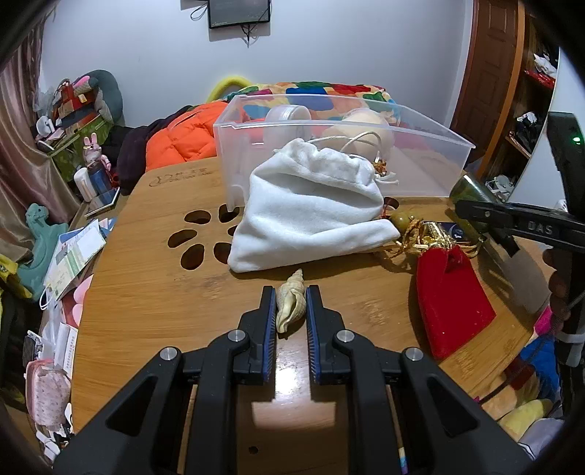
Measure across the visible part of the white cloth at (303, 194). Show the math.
Real span ~ 7.3 cm
Edges: (293, 140), (315, 259)
Span in the image = sqrt((315 - 293)**2 + (259 - 140)**2) = 121 px
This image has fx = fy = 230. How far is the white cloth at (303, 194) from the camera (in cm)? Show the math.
Distance from the camera = focal length * real span / span in the image = 230 * 7.3 / 121 = 13.9 cm
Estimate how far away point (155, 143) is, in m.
0.354
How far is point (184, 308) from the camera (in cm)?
12.4
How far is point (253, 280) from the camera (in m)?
0.141
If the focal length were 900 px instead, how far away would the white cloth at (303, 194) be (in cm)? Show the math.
Distance from the camera = focal length * real span / span in the image = 900 * 7.3 / 121 = 54.3 cm
